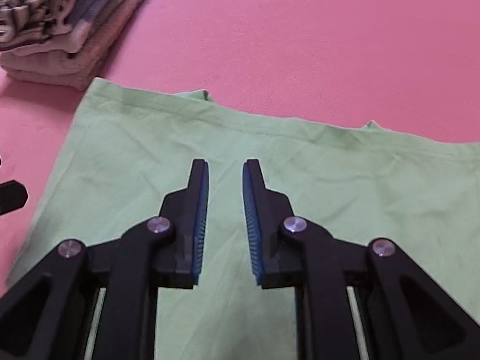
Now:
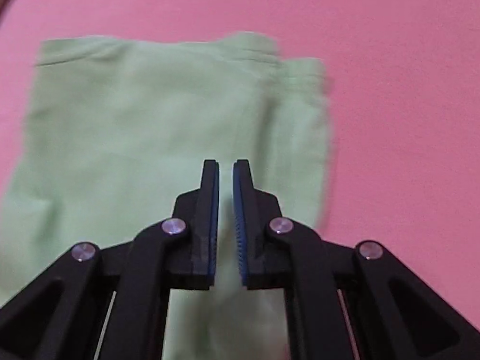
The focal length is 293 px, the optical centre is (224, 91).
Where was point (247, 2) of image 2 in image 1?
[441, 91]
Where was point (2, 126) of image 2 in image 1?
hidden
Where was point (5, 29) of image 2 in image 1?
[139, 71]
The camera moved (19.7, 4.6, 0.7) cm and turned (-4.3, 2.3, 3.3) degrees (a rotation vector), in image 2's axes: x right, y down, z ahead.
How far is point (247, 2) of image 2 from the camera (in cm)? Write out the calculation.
Match in image 1: (441, 91)
Lens distortion: too large to triangulate
Estimated depth ~ 24.8 cm
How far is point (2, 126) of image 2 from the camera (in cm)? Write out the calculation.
Match in image 1: hidden, so can't triangulate
Estimated depth ~ 23.7 cm
